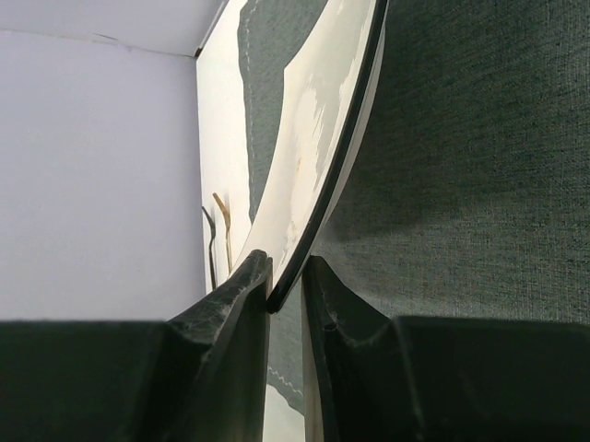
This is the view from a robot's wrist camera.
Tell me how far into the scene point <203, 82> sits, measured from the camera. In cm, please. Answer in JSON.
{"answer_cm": 69.4}
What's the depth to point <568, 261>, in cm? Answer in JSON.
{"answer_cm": 15.1}
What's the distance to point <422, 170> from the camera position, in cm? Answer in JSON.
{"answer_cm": 22.1}
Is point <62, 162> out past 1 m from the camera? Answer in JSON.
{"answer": false}
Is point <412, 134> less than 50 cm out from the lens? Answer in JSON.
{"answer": true}
